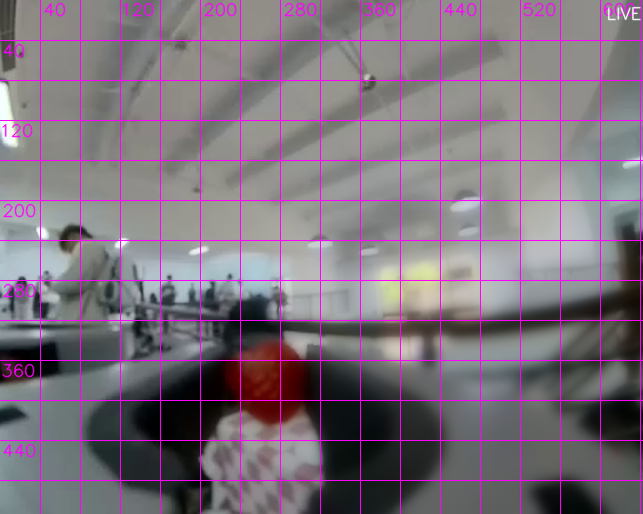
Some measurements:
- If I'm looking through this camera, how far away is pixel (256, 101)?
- about 255 cm
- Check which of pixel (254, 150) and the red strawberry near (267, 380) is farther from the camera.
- pixel (254, 150)
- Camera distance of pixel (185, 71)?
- about 196 cm
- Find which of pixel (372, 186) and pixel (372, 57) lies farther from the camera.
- pixel (372, 186)
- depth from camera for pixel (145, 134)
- about 274 cm
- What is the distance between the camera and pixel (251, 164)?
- about 449 cm
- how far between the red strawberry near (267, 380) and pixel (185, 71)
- about 325 cm
